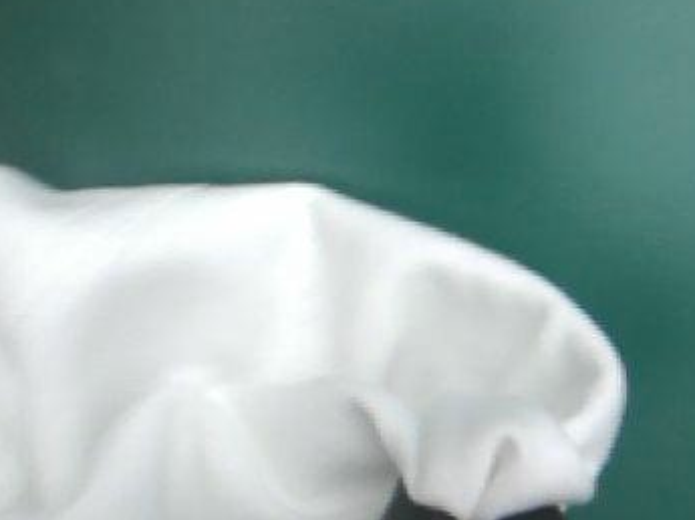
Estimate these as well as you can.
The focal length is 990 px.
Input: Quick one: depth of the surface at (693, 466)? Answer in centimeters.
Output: 15.2 cm
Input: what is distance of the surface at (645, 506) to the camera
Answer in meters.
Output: 0.154 m
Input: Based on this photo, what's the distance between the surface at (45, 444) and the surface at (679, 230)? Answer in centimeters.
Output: 9.8 cm
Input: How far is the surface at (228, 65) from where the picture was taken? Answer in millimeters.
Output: 143 mm
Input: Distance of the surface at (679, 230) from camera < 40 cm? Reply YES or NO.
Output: YES
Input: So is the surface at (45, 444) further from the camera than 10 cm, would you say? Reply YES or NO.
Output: YES
